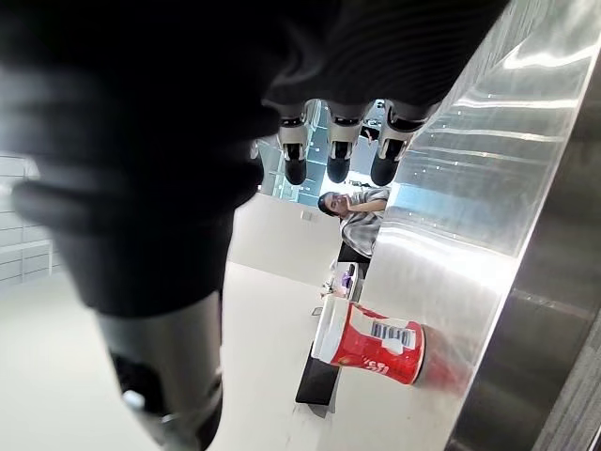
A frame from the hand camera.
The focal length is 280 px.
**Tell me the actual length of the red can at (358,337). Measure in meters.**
0.091 meters

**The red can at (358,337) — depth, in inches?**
9.4 inches

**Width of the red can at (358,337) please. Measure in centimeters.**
4.8 centimeters

